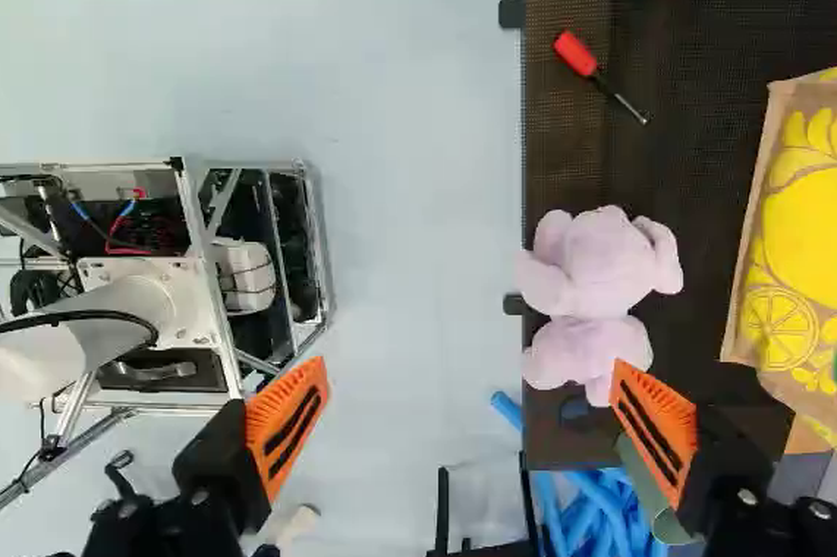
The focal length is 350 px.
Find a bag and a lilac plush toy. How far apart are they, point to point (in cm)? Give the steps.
Bag: at (826, 318), depth ≈ 43.8 cm
Lilac plush toy: at (594, 263), depth ≈ 37.3 cm
Offset in the image plane ≈ 32.6 cm
Depth offset = 43.8 - 37.3 = 6.5 cm
Straight-line distance = √(offset in the image plane² + depth offset²) = √(32.6² + 6.5²) = 33.2 cm
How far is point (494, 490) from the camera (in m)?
1.502
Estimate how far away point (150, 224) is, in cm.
71.1
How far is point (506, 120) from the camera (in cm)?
103.2
